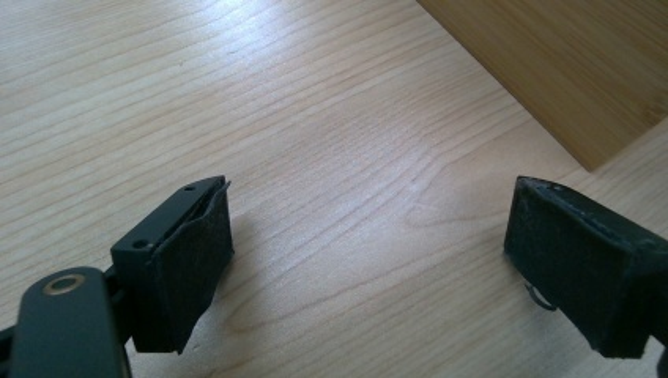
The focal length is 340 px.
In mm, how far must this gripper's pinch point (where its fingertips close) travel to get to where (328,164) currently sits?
17

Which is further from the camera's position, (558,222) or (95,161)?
(95,161)

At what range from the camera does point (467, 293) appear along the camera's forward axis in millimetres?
99

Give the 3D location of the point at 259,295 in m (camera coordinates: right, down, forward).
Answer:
(-0.022, 0.031, 0.100)

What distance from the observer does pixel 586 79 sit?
0.360 ft

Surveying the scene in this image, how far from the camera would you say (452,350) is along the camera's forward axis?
0.304ft

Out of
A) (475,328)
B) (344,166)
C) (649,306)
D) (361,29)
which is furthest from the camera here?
(361,29)

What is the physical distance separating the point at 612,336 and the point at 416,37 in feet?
0.400

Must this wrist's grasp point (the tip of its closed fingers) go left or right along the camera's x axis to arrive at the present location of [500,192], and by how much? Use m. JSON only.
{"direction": "right", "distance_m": 0.045}

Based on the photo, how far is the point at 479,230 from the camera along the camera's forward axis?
107mm

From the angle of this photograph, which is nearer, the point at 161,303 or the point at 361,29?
the point at 161,303

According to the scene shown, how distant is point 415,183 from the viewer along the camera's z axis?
114 millimetres

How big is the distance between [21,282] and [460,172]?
0.467ft

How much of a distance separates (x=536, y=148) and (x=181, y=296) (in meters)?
0.119

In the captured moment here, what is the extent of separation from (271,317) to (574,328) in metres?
0.085

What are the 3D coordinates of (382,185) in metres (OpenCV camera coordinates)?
(0.016, -0.001, 0.114)

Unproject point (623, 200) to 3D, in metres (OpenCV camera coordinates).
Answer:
(0.094, 0.004, 0.110)

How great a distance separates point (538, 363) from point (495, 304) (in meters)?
0.017

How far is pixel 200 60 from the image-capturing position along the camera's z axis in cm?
13.9

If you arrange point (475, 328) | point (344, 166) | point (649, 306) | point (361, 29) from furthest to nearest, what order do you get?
point (361, 29), point (344, 166), point (475, 328), point (649, 306)

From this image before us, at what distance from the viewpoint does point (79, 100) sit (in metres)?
0.132

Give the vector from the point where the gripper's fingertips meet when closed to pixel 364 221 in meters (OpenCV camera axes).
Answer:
(0.000, 0.008, -0.003)

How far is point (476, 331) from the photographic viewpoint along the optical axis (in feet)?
0.310

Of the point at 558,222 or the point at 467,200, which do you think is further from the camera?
the point at 467,200

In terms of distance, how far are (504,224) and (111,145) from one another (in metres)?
0.138

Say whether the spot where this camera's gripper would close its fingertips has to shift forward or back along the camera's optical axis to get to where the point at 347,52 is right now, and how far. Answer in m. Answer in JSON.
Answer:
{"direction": "forward", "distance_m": 0.028}

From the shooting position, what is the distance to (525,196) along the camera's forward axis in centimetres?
8.2
